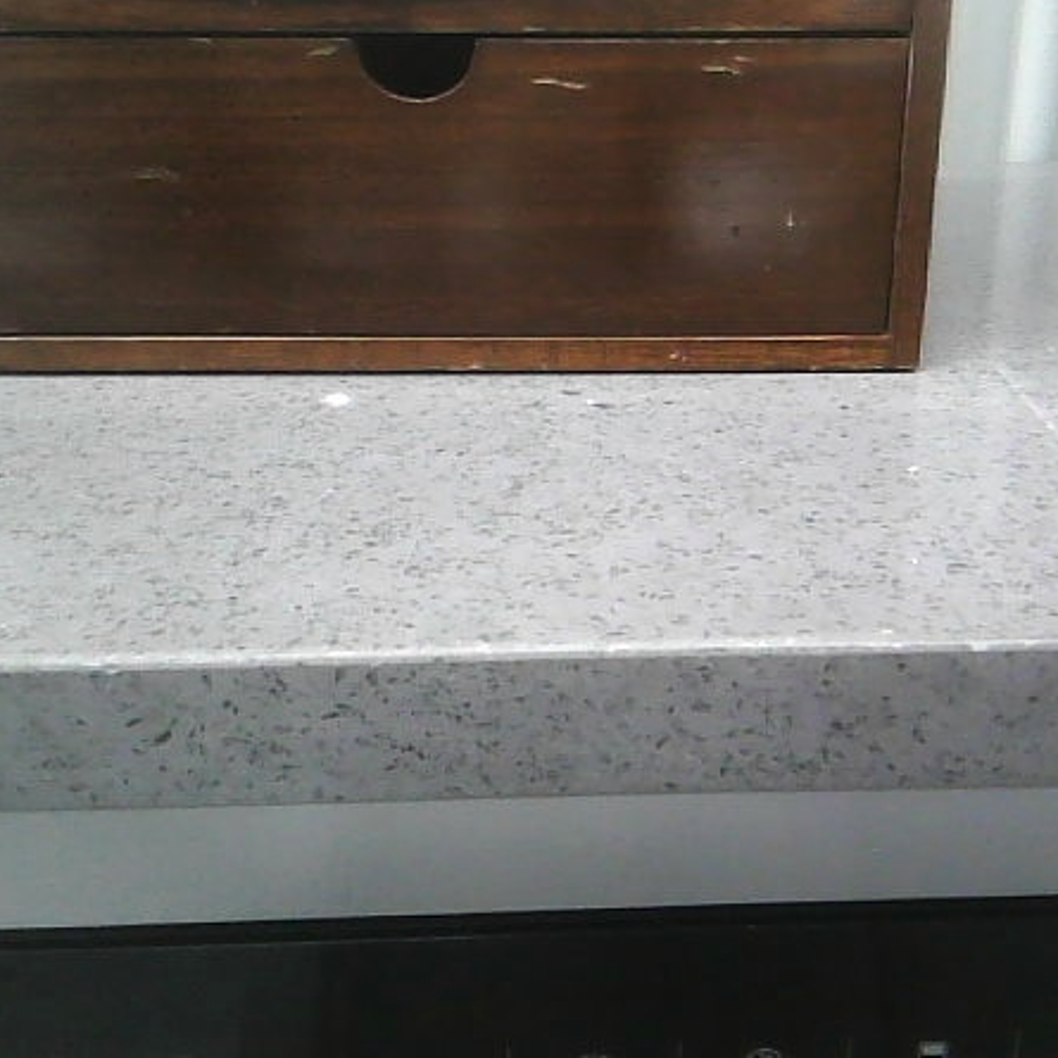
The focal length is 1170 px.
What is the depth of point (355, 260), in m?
0.405
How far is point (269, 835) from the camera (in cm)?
29.5
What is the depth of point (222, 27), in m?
0.377
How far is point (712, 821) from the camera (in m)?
0.298
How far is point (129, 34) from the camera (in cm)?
37.7
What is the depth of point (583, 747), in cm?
26.6
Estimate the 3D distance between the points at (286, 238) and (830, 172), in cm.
18.7
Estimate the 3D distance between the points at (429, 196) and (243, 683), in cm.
20.0
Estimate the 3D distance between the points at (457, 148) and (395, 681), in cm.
20.6
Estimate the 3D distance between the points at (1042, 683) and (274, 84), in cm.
30.2
